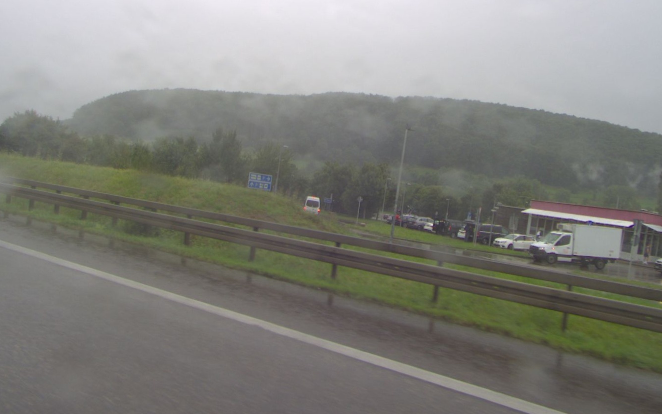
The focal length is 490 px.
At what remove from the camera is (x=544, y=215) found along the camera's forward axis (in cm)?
5514

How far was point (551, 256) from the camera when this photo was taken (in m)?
35.3

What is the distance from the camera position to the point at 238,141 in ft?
199

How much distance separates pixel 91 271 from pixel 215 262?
2877 millimetres

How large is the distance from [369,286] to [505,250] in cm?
3286

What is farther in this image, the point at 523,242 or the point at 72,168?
the point at 523,242

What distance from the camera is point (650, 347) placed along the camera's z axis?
26.8ft

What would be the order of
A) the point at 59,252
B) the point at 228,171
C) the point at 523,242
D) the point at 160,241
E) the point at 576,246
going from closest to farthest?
the point at 59,252 < the point at 160,241 < the point at 576,246 < the point at 523,242 < the point at 228,171

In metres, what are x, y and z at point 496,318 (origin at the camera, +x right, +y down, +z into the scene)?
(2.61, 1.71, 7.85)

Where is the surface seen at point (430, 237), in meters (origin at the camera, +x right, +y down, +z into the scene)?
(9.10, 2.70, 45.30)

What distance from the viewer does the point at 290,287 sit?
8.99m

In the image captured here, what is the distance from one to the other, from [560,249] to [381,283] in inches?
1139

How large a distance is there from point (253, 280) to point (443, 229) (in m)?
43.1

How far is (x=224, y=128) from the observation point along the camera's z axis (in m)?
62.1

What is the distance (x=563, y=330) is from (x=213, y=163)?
55.8 m

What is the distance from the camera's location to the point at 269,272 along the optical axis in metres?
9.34

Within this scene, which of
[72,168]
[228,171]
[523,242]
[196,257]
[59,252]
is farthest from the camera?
[228,171]

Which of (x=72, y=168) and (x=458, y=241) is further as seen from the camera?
(x=458, y=241)

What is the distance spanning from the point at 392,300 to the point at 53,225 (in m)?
9.70

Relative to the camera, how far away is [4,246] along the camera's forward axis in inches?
328

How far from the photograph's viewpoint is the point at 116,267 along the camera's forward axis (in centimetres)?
785

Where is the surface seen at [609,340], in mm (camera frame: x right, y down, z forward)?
(3980, 1843, 7152)

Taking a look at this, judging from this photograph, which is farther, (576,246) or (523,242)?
(523,242)
